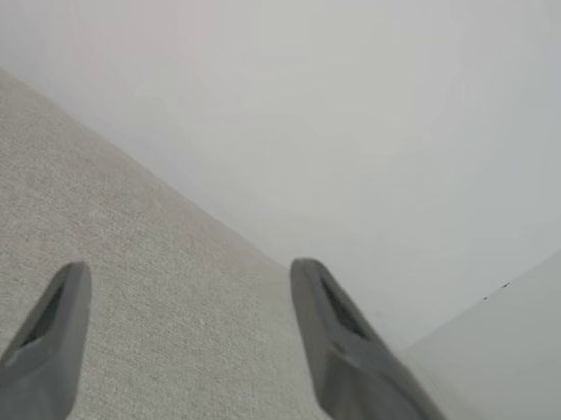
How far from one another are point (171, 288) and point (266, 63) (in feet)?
1.101

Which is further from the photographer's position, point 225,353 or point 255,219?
point 255,219

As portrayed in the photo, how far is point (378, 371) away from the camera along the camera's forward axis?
0.075m

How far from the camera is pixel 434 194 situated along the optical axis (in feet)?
2.342

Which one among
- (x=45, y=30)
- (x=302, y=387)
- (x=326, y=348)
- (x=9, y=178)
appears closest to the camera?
(x=326, y=348)

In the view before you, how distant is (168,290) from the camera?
30.8cm

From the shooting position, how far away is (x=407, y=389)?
0.074 meters

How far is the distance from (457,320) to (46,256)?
0.763 m

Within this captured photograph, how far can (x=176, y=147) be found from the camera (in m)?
0.599

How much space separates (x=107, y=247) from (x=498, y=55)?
514 mm

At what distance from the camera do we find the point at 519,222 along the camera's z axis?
771mm

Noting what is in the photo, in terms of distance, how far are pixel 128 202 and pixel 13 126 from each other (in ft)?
0.309

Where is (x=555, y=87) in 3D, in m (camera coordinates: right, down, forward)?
(0.325, -0.147, 0.650)

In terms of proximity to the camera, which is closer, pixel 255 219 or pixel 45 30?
pixel 45 30

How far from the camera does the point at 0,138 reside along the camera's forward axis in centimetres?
29.3

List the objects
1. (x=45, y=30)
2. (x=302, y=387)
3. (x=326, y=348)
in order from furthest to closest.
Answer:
(x=45, y=30), (x=302, y=387), (x=326, y=348)

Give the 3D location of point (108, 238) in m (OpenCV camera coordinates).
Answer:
(-0.107, 0.018, 0.300)

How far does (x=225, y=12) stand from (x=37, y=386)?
0.511 meters

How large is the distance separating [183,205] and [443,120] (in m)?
0.382

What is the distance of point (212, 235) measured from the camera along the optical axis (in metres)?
0.407

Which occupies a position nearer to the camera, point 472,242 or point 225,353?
point 225,353

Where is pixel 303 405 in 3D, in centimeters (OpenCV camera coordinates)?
(1.4, 12.5, 32.9)

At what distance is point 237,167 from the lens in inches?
24.95
